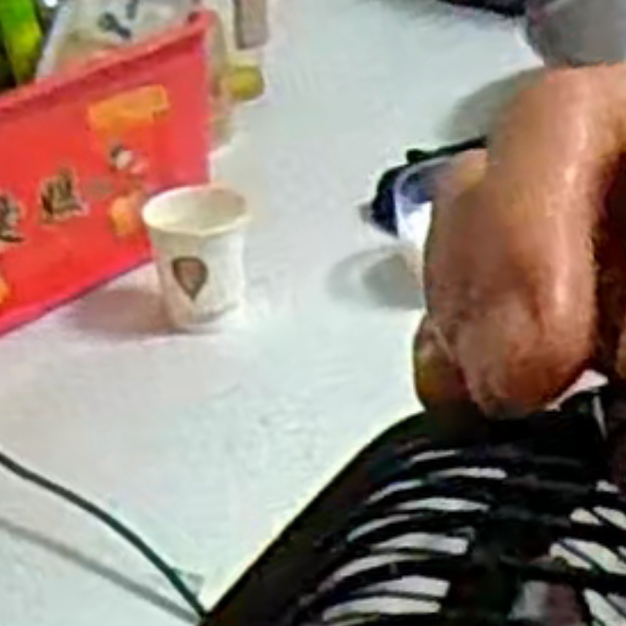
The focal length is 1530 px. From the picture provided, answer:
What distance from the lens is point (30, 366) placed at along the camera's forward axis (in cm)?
99.7

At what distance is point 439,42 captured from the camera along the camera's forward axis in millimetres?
1439

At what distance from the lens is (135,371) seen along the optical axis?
1006 millimetres

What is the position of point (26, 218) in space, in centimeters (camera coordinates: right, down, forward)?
(-19.5, -6.5, 102.7)

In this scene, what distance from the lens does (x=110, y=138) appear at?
1053 mm

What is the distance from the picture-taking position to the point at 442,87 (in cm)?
142.6

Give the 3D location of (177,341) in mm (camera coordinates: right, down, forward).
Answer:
(-91, 19, 1018)

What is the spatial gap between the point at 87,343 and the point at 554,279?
848 millimetres

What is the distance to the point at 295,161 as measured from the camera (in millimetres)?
1373

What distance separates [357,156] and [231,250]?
0.409 m

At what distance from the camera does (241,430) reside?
3.175 ft

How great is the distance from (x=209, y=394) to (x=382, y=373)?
0.113 metres

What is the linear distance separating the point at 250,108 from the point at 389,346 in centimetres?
40.7

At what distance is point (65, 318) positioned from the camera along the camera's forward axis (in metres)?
1.047

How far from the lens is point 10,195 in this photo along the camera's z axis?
3.324 ft

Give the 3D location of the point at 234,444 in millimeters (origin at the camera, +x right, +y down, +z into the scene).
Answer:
(-49, 82, 958)

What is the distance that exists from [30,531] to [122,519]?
0.051m
